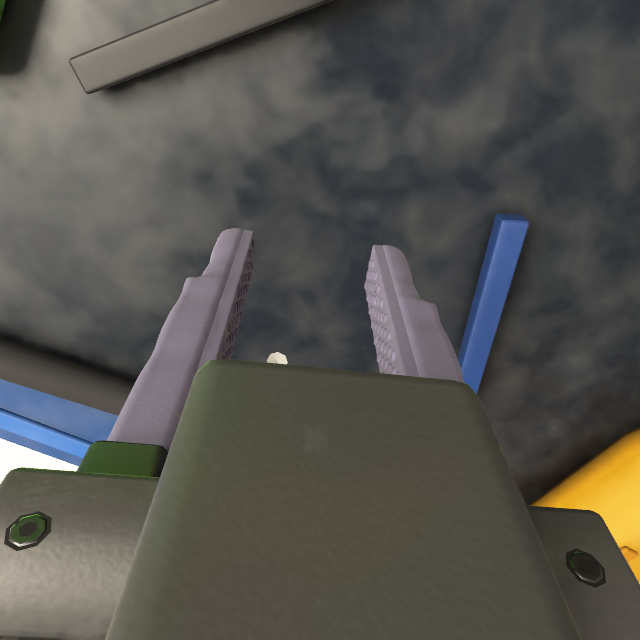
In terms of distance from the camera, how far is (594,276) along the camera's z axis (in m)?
0.329

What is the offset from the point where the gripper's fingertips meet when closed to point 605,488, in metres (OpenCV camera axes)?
(0.233, 0.157, 0.213)

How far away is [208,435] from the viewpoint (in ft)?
0.135

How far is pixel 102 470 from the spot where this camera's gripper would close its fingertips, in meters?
0.110

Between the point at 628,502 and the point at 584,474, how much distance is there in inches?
1.59

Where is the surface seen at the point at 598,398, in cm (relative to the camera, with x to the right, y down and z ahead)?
(23.0, 6.5, 38.9)

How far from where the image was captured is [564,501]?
405mm

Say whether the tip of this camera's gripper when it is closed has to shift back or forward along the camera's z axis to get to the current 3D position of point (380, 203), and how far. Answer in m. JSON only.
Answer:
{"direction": "forward", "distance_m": 0.133}

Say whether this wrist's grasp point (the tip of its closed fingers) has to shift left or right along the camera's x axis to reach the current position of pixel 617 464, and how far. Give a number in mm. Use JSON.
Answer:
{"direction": "right", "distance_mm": 242}

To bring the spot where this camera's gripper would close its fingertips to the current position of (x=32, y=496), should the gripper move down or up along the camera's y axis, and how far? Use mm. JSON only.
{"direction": "down", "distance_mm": 43}

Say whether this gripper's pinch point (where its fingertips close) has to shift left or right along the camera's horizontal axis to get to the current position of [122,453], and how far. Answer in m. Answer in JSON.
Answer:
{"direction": "left", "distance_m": 0.028}

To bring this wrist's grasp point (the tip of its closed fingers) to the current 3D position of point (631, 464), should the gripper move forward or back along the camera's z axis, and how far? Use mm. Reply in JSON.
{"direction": "forward", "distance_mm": 203}

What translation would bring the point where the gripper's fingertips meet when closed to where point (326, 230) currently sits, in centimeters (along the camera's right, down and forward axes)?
(0.7, -3.7, 14.3)

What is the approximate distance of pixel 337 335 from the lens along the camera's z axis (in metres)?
0.354

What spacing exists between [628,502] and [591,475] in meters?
0.033

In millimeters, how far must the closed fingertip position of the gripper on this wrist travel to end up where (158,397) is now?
91

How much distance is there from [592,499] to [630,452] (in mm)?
49

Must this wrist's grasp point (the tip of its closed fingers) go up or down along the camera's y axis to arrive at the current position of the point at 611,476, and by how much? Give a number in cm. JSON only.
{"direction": "down", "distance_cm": 14.7}

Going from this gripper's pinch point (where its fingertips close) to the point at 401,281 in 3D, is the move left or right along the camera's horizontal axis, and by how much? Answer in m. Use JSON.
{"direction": "right", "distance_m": 0.028}

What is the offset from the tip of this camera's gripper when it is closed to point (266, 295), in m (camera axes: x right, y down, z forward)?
(-0.035, 0.004, 0.168)
